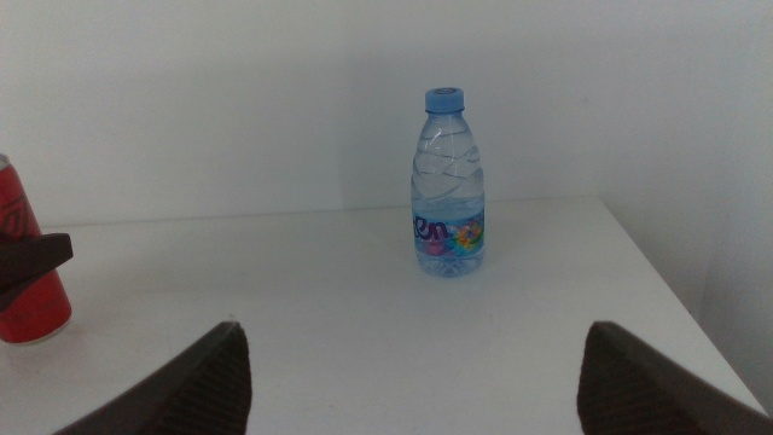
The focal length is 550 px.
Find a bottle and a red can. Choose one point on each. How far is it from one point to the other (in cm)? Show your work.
Bottle: pixel (447, 180), depth: about 46.3 cm
Red can: pixel (39, 312), depth: about 46.0 cm
Gap across the image: about 36.0 cm
Depth gap = 46.3 - 46.0 = 0.3 cm
Distance = sqrt(gap across the image^2 + depth gap^2) = sqrt(36.0^2 + 0.3^2) = 36.0 cm
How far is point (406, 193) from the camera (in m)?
0.650
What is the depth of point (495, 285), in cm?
49.4
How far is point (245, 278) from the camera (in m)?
0.534
